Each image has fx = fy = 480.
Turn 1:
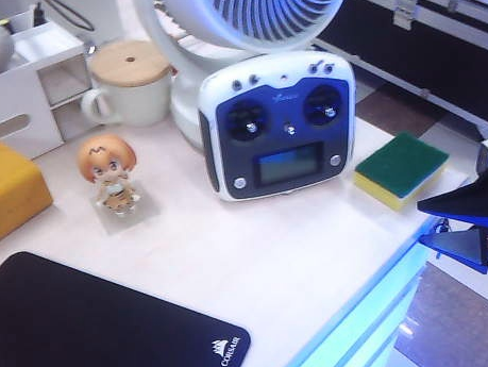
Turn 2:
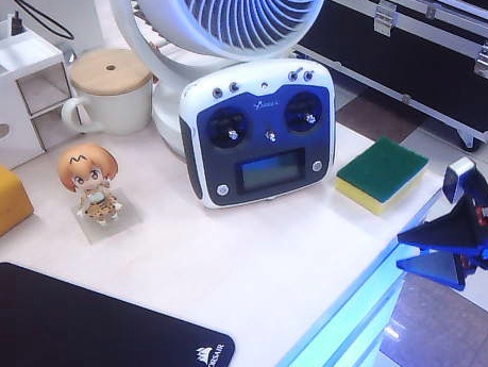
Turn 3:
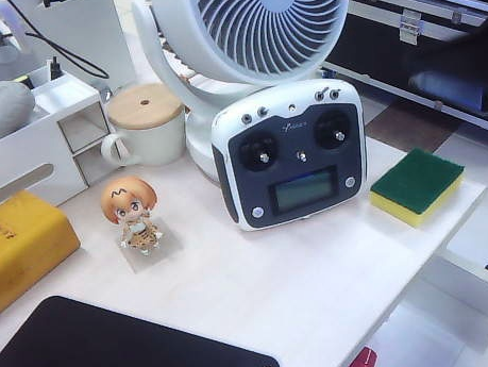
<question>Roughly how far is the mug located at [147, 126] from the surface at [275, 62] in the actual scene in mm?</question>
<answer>208 millimeters</answer>
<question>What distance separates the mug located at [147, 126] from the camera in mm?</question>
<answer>647 millimeters</answer>
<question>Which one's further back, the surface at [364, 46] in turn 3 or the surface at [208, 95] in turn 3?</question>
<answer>The surface at [364, 46] in turn 3</answer>
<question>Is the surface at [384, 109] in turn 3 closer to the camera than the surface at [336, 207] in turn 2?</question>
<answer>Nope</answer>
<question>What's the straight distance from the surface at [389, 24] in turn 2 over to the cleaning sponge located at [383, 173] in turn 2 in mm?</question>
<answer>1381 millimeters</answer>
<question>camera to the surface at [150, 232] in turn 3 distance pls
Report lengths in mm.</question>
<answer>552 millimeters</answer>
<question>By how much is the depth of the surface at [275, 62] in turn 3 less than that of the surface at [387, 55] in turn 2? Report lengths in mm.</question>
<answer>1332 millimeters</answer>
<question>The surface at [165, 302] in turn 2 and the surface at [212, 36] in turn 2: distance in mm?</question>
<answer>272 millimeters</answer>
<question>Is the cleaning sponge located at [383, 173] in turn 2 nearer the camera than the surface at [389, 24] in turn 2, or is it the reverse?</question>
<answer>The cleaning sponge located at [383, 173] in turn 2</answer>
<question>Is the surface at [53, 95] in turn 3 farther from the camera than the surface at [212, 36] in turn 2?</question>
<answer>Yep</answer>
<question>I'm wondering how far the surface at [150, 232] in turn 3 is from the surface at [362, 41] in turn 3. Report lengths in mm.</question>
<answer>1691 millimeters</answer>
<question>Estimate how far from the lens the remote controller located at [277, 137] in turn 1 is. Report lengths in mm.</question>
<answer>526 millimeters</answer>
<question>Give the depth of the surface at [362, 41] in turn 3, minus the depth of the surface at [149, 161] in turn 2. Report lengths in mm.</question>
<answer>1349 millimeters</answer>
